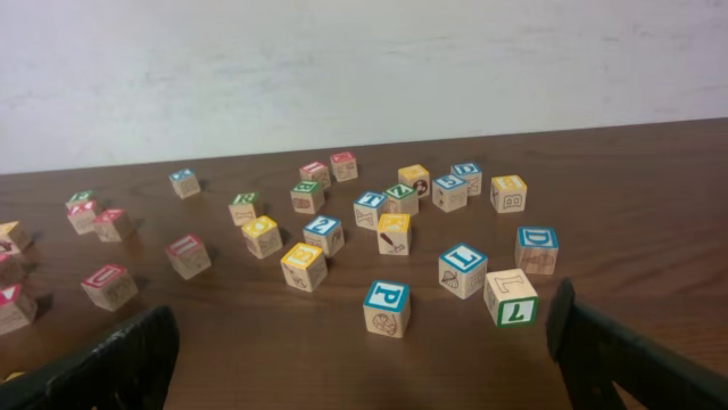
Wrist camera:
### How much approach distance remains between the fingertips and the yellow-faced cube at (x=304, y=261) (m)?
0.212 meters more.

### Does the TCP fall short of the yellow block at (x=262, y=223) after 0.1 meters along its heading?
yes

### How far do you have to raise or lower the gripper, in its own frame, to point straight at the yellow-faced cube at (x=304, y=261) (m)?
The gripper should go 0.116 meters down.

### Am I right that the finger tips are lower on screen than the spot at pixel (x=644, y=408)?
No.

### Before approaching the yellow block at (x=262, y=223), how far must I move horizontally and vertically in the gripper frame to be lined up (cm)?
Move 10.7 centimeters to the left and 11.3 centimeters down.

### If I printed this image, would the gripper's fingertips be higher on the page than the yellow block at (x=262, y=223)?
No.

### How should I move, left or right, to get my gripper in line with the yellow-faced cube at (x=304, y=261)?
Confirmed: left.

